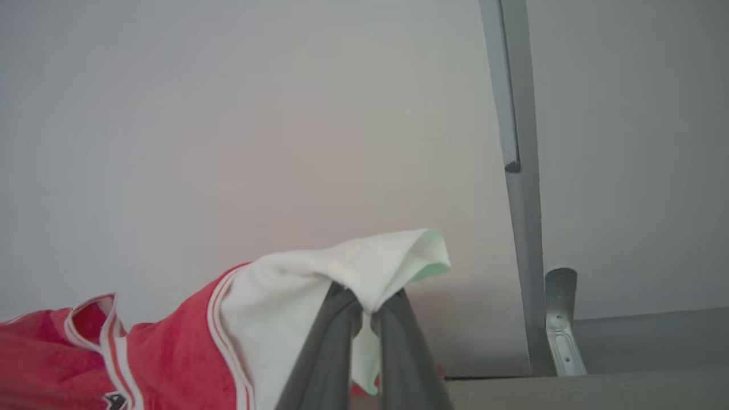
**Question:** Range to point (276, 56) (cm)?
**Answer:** I'd estimate 24.3 centimetres.

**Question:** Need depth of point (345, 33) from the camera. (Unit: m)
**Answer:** Maybe 0.232 metres.

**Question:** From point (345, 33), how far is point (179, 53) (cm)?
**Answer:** Around 15.5 centimetres.

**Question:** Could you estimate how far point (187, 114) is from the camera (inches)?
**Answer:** About 11.1 inches.

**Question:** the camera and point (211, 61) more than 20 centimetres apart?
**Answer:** yep

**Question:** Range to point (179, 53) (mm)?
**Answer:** 252 millimetres.

